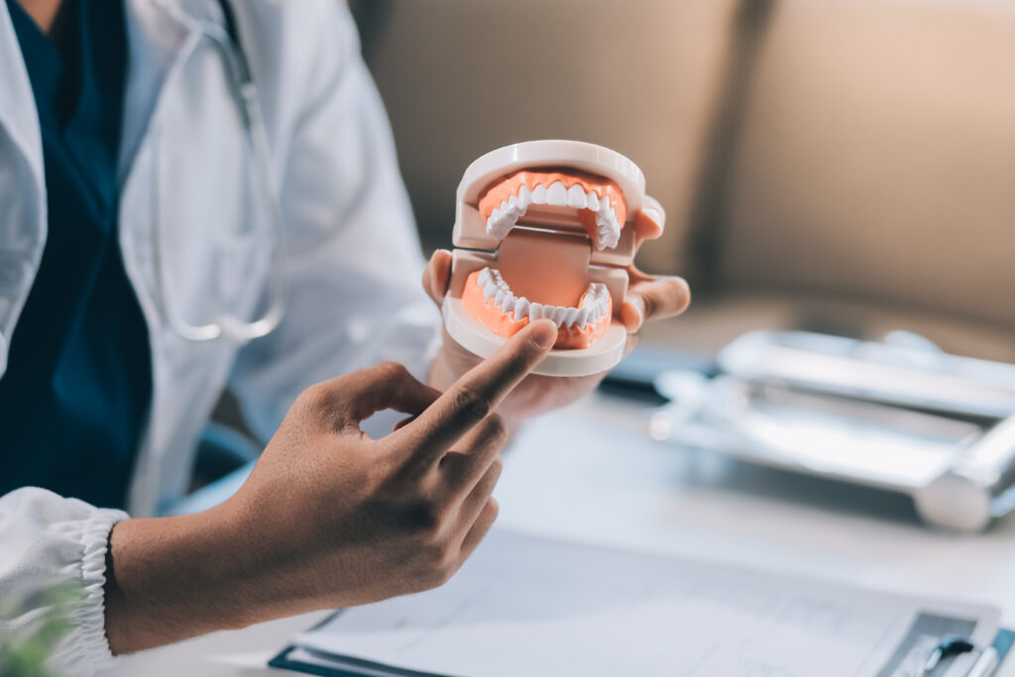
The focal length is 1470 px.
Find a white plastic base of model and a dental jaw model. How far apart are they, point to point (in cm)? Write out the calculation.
White plastic base of model: at (552, 361), depth ≈ 53.5 cm
Dental jaw model: at (547, 251), depth ≈ 56.2 cm
Gap across the image ≈ 4.2 cm
Depth gap = 56.2 − 53.5 = 2.7 cm
Distance = √(gap across the image² + depth gap²) = √(4.2² + 2.7²) = 5.0 cm
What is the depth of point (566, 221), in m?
0.55
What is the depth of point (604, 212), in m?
0.53
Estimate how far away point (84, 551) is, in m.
0.54
